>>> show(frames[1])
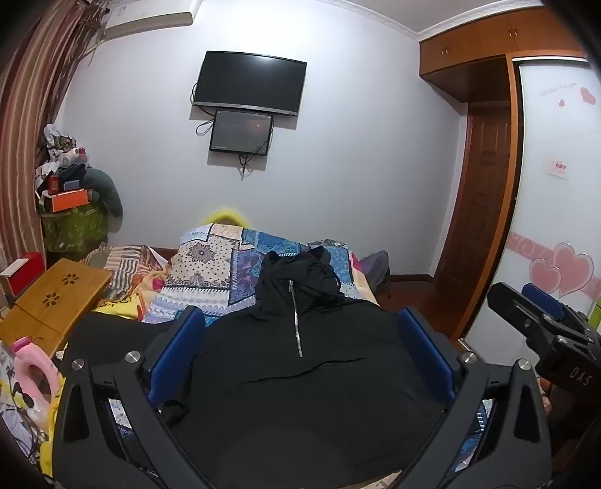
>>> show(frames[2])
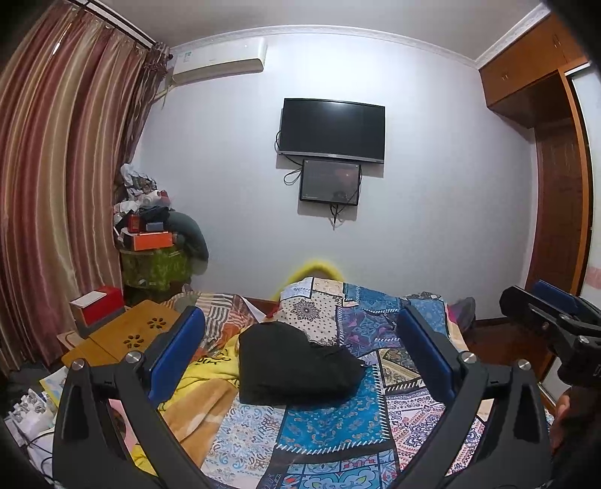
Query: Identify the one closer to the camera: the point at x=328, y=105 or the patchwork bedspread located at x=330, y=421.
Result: The patchwork bedspread located at x=330, y=421.
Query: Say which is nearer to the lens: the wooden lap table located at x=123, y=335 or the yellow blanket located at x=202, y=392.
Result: The yellow blanket.
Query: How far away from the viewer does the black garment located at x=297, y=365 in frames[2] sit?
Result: Approx. 0.47 m.
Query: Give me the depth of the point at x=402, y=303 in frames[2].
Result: Approx. 0.87 m.
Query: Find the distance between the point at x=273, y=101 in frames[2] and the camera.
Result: Approx. 1.48 m.
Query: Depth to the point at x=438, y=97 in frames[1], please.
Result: Approx. 1.63 m.
